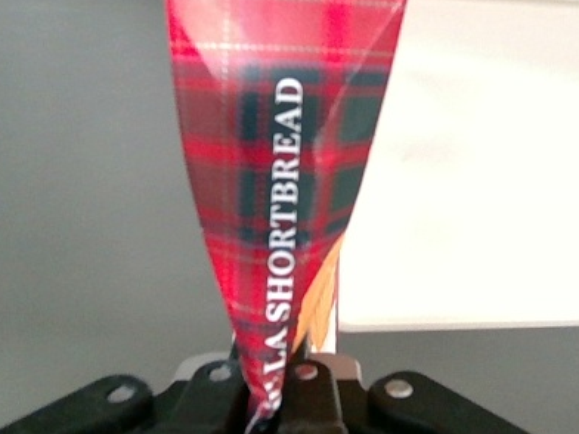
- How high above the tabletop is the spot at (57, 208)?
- 0.0 cm
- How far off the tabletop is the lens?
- 41.2 cm
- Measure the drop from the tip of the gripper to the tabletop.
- 25.8 cm
